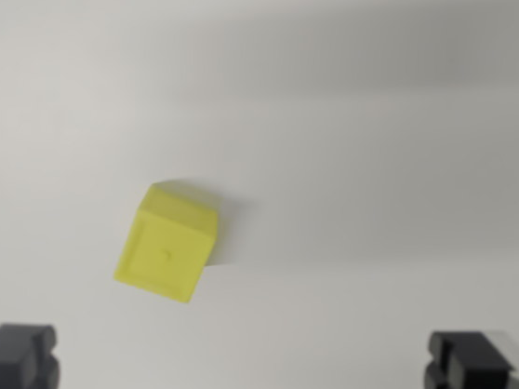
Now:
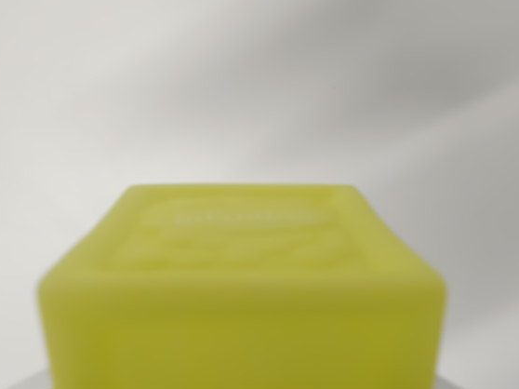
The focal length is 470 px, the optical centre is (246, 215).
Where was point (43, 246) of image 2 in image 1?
out of view
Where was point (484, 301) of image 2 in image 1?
[298, 376]
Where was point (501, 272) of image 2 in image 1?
[316, 362]
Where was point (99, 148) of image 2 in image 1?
[66, 177]
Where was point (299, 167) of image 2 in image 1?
hidden
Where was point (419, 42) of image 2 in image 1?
[317, 197]
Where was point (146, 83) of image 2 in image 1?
[120, 147]
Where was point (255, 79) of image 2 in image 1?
[200, 176]
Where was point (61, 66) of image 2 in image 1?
[61, 110]
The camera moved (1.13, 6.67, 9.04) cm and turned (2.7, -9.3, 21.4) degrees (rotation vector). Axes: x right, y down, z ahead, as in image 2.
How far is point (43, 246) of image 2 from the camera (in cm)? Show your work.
In image 1: out of view, so can't triangulate
Depth ≈ 29.1 cm
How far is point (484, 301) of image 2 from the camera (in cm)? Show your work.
In image 1: (298, 376)
Lens distortion: small
Without the rotation = (298, 376) rotated by (-2.7, 9.3, -21.4) degrees = (441, 361)
Disparity in y = 361 − 301 = 60 px
Pixels from centre = 361 − 215 = 146 px
Depth = (focal length × move down − pixels from centre × move ahead) / disparity = (470 × 6.67 − 146 × 9.04) / 60 = (3134.9 − 1319.84) / 60 = 1815.06 / 60 = 30.3 cm
